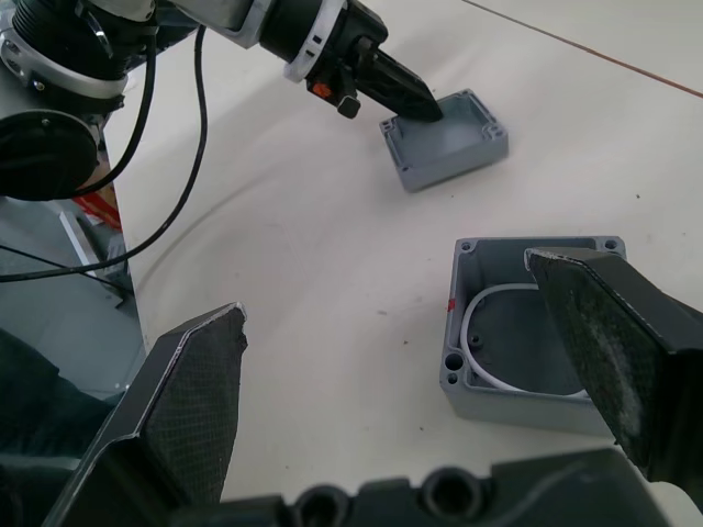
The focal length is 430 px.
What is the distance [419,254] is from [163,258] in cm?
18.6

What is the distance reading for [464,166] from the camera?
29.4 centimetres

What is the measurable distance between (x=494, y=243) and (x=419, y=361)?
0.073 meters

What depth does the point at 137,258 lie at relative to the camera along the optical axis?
31.8 cm

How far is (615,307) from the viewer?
0.070 metres

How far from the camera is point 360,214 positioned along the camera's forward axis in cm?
29.9

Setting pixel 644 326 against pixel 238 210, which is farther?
pixel 238 210

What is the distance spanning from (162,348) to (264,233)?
0.774ft

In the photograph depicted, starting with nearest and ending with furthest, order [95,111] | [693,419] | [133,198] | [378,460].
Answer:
[693,419] < [378,460] < [95,111] < [133,198]

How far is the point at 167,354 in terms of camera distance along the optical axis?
0.075 metres

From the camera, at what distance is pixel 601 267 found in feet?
0.258

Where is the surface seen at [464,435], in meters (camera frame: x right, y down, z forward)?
(0.051, 0.080, 0.196)

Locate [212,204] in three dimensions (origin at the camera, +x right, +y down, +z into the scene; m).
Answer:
(-0.110, -0.044, 0.338)

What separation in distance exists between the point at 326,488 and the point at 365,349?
0.179 meters

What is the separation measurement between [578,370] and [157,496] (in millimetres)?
79

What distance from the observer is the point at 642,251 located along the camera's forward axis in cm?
23.4

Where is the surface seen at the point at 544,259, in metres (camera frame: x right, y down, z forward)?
(0.044, 0.000, 0.098)

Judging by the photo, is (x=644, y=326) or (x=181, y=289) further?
(x=181, y=289)

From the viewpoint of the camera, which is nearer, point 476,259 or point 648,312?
point 648,312

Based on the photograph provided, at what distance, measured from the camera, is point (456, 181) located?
299mm

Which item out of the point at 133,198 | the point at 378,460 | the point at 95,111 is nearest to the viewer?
the point at 378,460

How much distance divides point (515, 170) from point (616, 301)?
24.5cm

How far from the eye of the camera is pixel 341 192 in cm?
31.6
